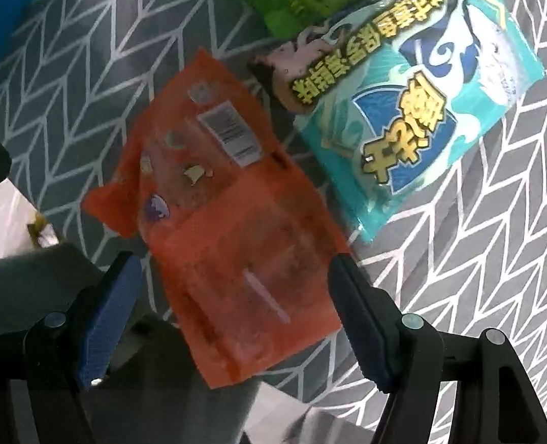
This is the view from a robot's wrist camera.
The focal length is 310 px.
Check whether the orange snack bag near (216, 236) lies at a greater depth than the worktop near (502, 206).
No.
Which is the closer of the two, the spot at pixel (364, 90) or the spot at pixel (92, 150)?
The spot at pixel (364, 90).
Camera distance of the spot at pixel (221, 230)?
About 130 mm.
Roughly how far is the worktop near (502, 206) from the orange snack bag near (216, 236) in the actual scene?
About 166 mm.
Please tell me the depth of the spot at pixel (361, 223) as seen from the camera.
About 147 mm.
